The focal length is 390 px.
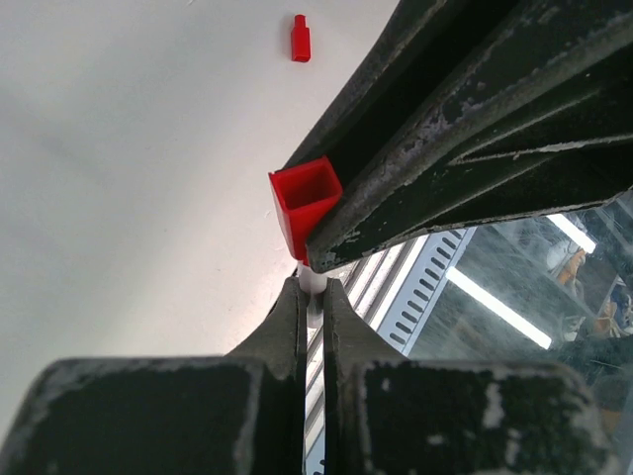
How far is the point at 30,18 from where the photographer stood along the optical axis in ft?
0.828

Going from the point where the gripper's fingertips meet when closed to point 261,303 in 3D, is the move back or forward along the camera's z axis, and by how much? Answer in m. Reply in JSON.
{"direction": "forward", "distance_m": 0.155}

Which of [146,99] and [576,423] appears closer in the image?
[576,423]

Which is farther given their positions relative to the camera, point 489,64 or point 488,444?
point 489,64

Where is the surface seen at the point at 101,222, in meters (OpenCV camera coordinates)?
(-0.153, -0.011, 0.268)

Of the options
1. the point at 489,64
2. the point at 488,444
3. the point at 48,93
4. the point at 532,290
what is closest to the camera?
the point at 488,444

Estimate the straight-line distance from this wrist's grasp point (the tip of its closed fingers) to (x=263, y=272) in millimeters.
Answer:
161

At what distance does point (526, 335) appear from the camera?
390 millimetres

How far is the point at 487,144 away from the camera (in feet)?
0.249

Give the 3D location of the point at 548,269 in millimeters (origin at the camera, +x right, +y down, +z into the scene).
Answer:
(238, 33, 398)

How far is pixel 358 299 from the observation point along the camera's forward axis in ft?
1.084

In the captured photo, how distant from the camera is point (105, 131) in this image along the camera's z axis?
0.267 meters

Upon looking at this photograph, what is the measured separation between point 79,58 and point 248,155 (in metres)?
0.130

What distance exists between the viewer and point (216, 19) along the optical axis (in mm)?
290

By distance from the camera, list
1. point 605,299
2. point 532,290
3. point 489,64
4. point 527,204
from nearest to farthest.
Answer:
point 489,64 < point 527,204 < point 532,290 < point 605,299

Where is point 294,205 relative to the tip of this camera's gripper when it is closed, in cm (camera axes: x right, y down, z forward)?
(-0.3, -2.6, -6.4)

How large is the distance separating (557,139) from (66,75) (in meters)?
0.300

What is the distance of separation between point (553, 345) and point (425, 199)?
405mm

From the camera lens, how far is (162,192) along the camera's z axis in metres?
0.280

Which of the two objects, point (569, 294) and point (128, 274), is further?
point (569, 294)

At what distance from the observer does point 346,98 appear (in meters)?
0.081

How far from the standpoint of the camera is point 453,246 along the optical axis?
360 millimetres

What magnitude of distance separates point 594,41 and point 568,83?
0.050ft

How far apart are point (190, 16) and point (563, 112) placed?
0.950ft

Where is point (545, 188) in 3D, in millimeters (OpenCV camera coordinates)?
(57, -12, 96)

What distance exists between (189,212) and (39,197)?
97 millimetres

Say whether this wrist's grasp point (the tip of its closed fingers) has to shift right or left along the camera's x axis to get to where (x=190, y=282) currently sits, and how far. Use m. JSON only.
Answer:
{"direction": "left", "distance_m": 0.094}
